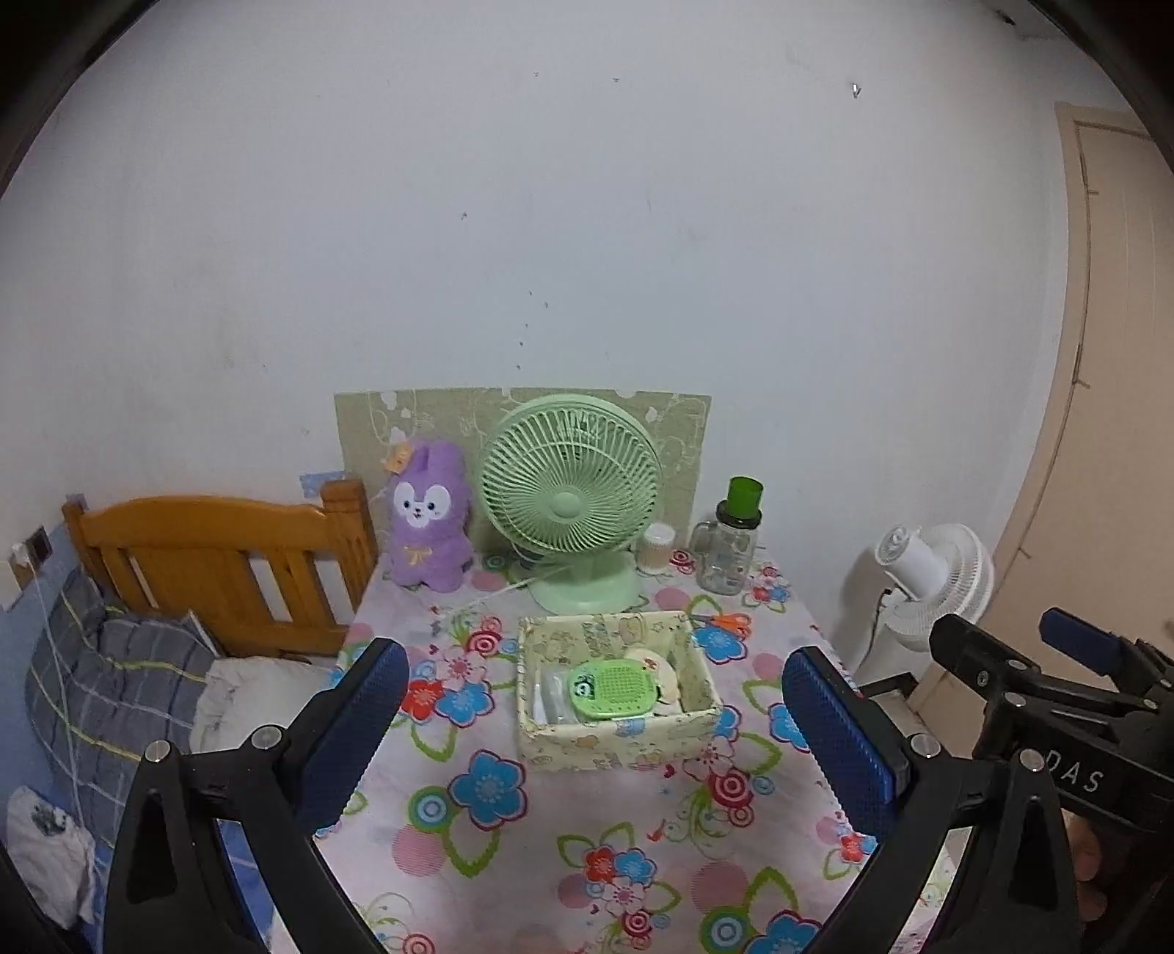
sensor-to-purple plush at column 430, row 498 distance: 63.0 cm
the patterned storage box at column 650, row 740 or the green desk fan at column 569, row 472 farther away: The green desk fan
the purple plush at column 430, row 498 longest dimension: 22.4 cm
